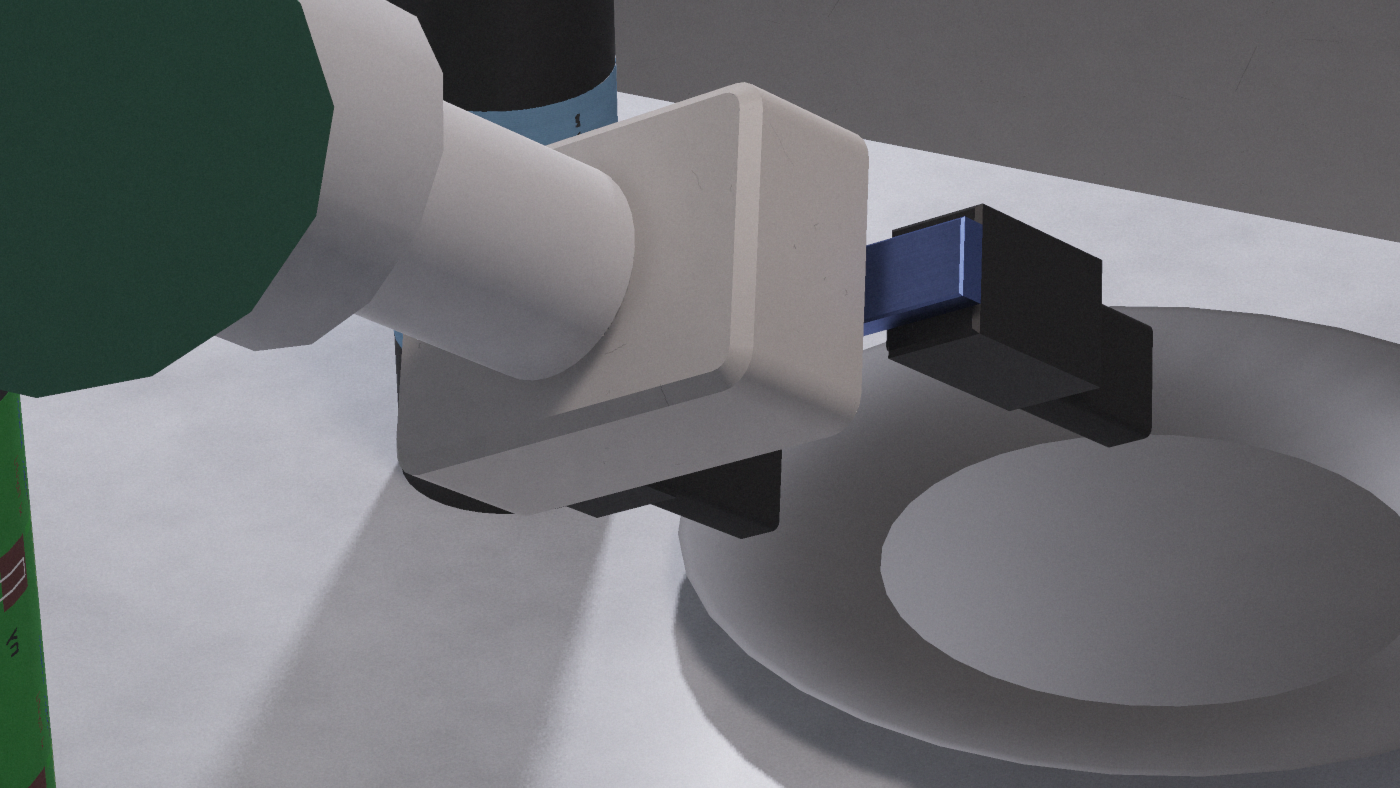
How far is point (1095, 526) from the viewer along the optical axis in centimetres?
131.2

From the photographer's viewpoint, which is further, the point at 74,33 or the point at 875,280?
the point at 875,280

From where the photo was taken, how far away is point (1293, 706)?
1.224 meters

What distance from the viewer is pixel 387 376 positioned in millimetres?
1401

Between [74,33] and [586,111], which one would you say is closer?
[74,33]

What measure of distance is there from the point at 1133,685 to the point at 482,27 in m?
0.228

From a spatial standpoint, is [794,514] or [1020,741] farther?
[794,514]

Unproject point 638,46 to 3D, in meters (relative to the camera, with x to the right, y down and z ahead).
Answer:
(-0.040, -0.228, 3.365)

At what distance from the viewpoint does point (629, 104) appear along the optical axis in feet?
5.100

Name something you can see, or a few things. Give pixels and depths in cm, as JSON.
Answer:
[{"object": "plate", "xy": [1099, 561], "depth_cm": 129.6}]

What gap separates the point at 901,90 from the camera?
329.6 cm

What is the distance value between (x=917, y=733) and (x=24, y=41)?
1.482ft

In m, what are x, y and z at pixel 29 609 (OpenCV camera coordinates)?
(-0.144, 0.046, 1.100)

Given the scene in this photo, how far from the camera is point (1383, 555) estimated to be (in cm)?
129.6

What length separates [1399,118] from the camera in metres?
3.244

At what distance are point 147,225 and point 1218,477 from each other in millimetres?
561

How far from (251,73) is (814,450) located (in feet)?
1.743

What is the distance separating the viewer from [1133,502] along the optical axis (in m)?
1.322
